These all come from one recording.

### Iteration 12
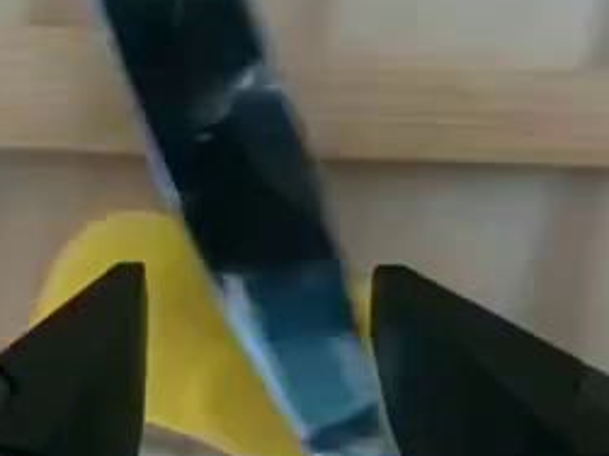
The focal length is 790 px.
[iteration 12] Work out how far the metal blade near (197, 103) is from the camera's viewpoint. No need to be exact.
around 9 cm

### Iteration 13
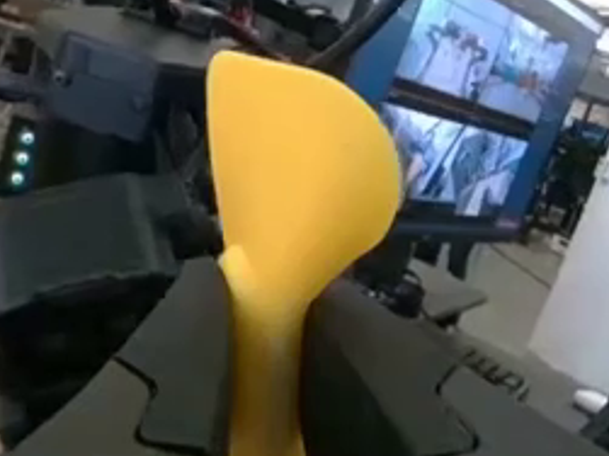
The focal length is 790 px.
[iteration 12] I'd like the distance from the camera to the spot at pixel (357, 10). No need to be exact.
around 12 cm
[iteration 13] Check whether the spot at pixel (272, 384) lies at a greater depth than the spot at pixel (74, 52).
no

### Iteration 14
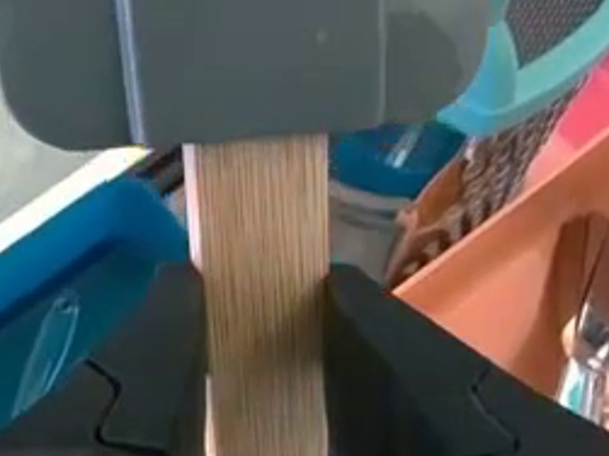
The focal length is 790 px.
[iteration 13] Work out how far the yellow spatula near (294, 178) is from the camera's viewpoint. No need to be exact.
around 9 cm

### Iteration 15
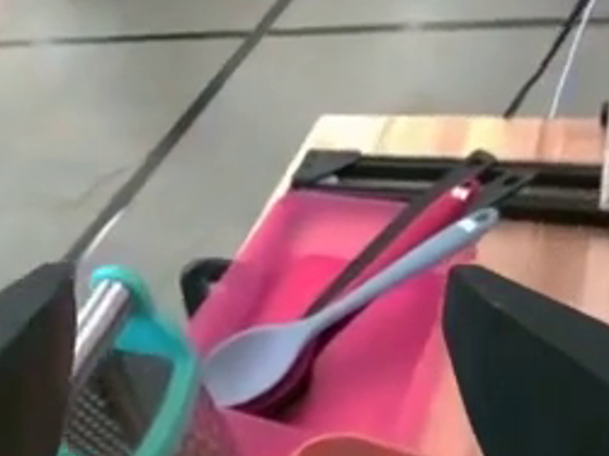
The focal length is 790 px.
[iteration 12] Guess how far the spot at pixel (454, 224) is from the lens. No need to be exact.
around 13 cm
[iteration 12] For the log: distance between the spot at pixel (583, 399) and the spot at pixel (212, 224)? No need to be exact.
around 5 cm
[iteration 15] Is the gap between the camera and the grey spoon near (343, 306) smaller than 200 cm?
yes
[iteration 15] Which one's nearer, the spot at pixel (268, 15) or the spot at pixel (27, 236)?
the spot at pixel (27, 236)
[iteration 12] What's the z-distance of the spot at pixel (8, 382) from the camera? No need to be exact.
around 7 cm
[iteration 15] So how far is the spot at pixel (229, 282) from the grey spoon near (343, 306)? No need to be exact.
around 11 cm
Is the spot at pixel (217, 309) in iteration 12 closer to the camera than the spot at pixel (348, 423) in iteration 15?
yes
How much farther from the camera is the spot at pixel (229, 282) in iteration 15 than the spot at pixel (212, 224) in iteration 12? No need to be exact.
59 cm
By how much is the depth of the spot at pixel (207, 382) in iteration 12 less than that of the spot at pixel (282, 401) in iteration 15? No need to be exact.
50 cm
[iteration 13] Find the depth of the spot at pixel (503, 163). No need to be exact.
around 133 cm
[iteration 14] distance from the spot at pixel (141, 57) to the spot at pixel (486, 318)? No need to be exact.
around 35 cm
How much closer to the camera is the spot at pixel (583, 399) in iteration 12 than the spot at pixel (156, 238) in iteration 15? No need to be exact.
222 cm
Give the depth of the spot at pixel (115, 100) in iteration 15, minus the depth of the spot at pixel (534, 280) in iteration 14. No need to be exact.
261 cm
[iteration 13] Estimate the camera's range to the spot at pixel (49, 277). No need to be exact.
around 18 cm
